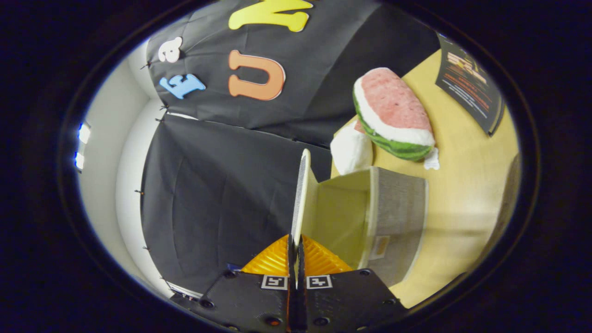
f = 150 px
Along the camera's viewing axis, the plush watermelon slice near (392,115) is 0.230 m out.
The grey fabric storage box near (400,208) and the plush watermelon slice near (392,115) are 0.196 m apart.
The estimated depth of the grey fabric storage box near (400,208) from the camera is 0.175 m.
From the viewpoint of this photo, the point at (340,63) is 0.391 m away.
From the viewpoint of this photo, the point at (197,145) is 0.924 m away.
